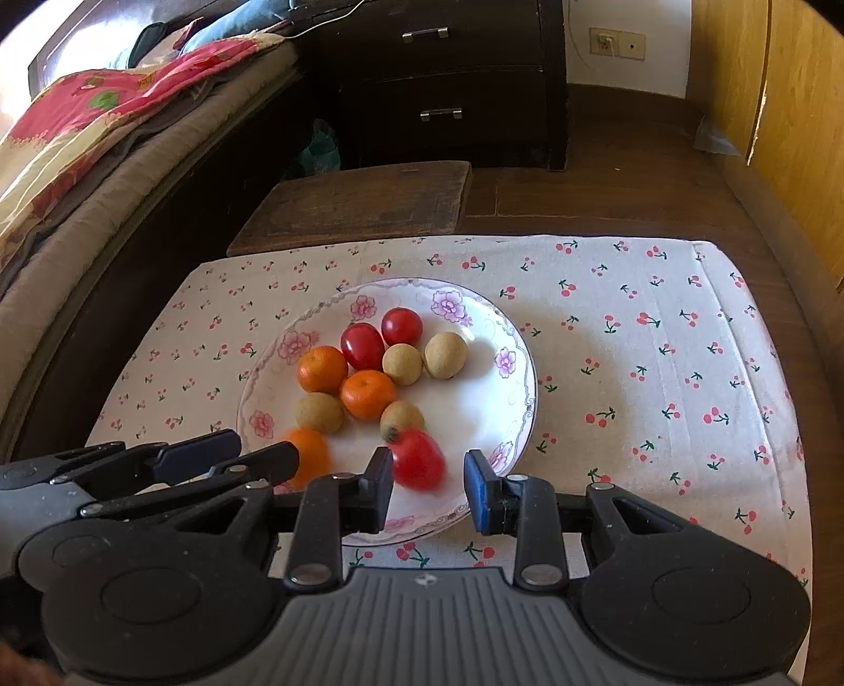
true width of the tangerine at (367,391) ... 3 centimetres
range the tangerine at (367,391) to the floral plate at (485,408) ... 7 centimetres
